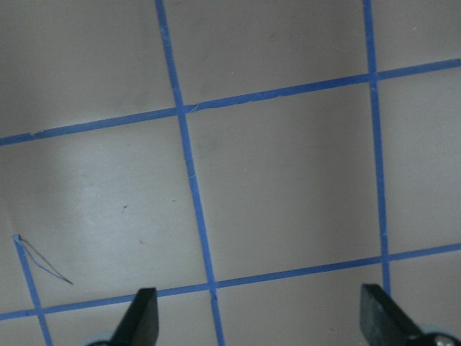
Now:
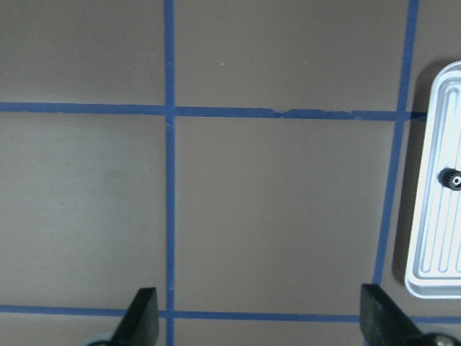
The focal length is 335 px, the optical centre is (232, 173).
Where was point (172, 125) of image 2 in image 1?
[376, 89]
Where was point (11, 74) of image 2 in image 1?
[235, 72]
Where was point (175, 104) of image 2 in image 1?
[377, 70]
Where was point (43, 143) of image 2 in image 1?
[266, 126]
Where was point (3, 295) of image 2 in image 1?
[237, 270]
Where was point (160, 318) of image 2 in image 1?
[377, 265]
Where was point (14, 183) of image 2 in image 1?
[242, 166]
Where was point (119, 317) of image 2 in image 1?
[340, 270]
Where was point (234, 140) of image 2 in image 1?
[429, 91]
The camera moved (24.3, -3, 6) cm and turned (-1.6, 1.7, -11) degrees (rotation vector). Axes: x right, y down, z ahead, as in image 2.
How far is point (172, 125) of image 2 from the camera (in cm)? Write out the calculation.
In image 1: (376, 89)
Lens distortion: small
Without the rotation = (376, 89) rotated by (1.6, -1.7, 11) degrees = (379, 108)
Shift in x = 379 - 172 = 207 px
Pixels from centre = 379 - 232 = 147 px
Depth = (focal length · move right - pixels from centre · move ahead) / shift = (335 · 24.3 - 147 · 6) / 207 = (8140.5 - 882) / 207 = 7258.5 / 207 = 35.1 cm
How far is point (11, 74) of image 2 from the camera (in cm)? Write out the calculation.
In image 1: (235, 72)
Lens distortion: small
Without the rotation = (235, 72) rotated by (1.6, -1.7, 11) degrees = (245, 63)
Shift in x = 245 - 11 = 234 px
Pixels from centre = 245 - 232 = 13 px
Depth = (focal length · move right - pixels from centre · move ahead) / shift = (335 · 24.3 - 13 · 6) / 234 = (8140.5 - 78) / 234 = 8062.5 / 234 = 34.5 cm
